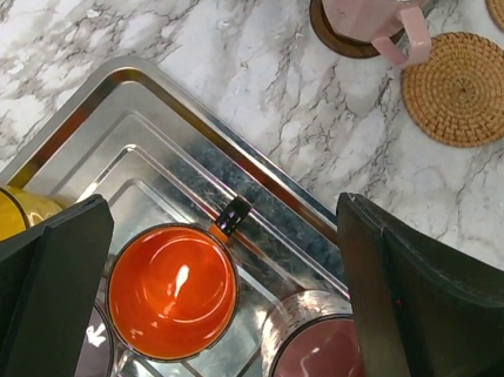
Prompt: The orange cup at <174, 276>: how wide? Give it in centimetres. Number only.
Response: 8.3

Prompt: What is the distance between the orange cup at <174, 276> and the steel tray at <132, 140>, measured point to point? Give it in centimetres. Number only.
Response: 12.6

